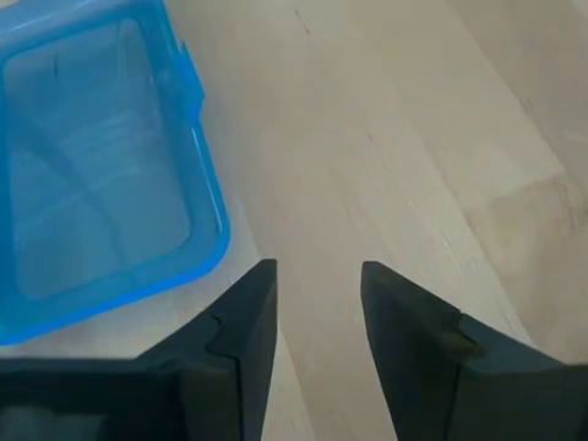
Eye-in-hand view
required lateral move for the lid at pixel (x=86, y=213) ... Left.
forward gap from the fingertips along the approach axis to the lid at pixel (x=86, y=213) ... 118 millimetres.
